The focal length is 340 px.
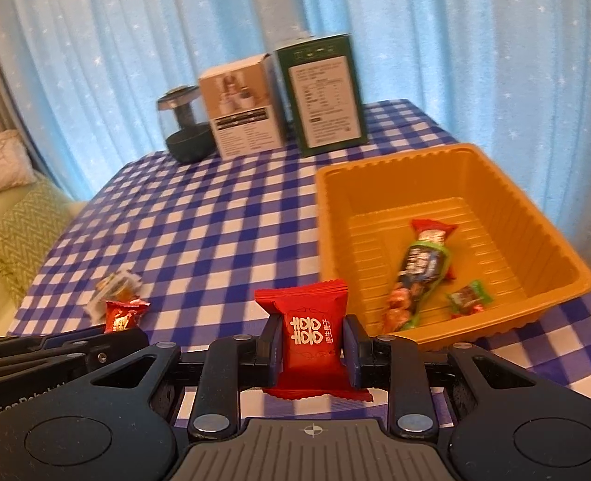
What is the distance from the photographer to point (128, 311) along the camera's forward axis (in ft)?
1.23

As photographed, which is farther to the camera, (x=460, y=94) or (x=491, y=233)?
(x=460, y=94)

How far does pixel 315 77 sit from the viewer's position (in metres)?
0.54

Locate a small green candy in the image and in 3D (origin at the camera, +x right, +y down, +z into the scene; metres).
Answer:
[470, 300], at (0.155, 0.054, 0.280)

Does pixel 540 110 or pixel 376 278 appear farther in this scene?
pixel 540 110

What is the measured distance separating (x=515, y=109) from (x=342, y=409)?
2.844ft

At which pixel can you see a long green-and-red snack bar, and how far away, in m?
(419, 279), 0.301 m

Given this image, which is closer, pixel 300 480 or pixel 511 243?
pixel 300 480

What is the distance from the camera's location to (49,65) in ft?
3.29

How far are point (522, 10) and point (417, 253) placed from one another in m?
0.74

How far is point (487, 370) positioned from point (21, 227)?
1.50 metres

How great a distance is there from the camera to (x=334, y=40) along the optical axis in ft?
1.64

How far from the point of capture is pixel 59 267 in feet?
1.77

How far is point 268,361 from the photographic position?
0.10 metres

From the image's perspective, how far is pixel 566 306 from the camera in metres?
0.25

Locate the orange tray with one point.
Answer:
(338, 216)

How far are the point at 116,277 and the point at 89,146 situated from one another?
3.618 feet

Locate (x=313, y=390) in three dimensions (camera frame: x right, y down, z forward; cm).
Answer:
(0.6, 5.7, 12.3)

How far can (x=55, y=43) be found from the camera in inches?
37.29

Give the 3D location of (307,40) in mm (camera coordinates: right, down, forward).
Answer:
(16, -326, 504)
